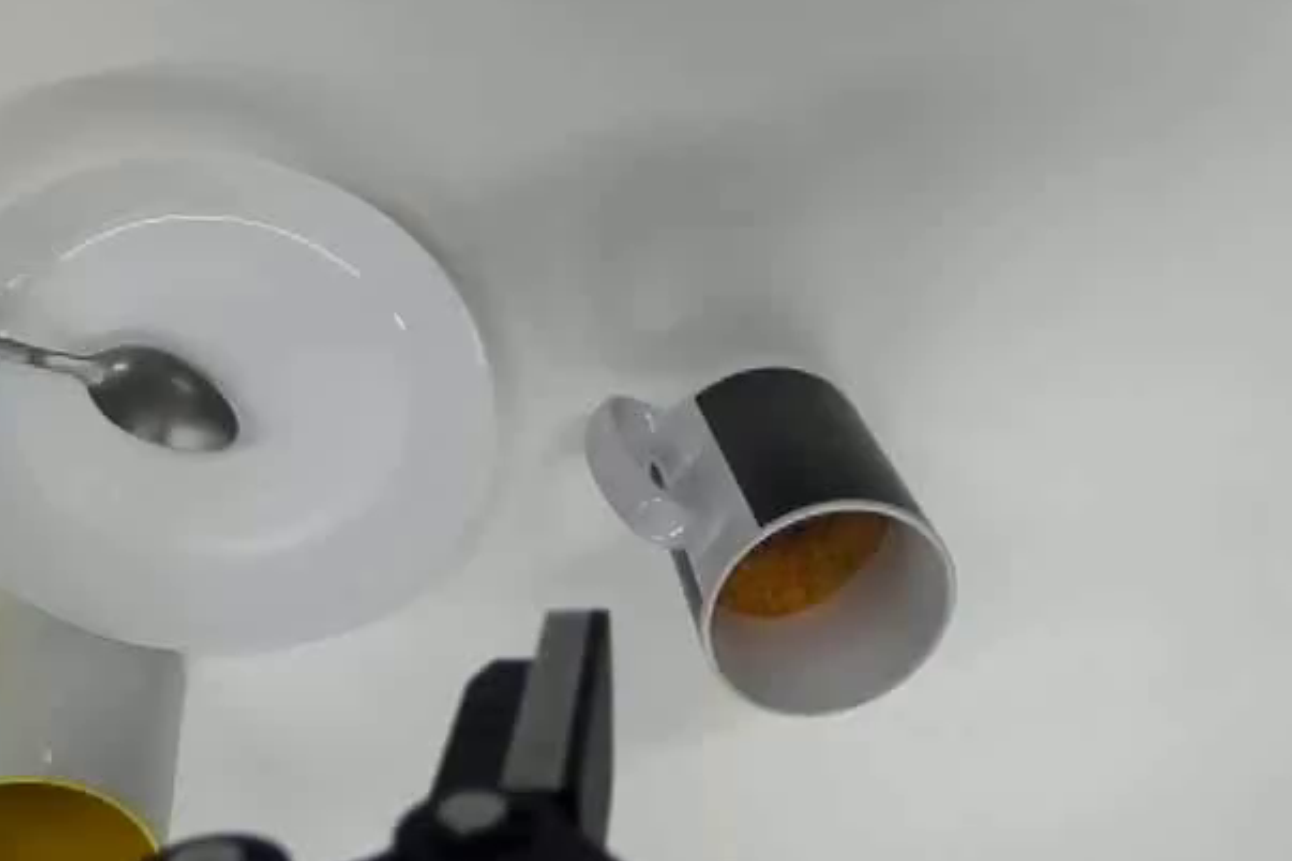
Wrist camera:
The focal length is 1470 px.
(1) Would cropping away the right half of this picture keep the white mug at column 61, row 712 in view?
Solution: yes
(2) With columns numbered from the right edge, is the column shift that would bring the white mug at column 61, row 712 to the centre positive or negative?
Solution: negative
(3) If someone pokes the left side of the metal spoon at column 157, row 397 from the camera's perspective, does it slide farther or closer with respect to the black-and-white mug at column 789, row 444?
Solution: closer
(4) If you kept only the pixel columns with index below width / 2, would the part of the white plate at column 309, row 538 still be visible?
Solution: yes
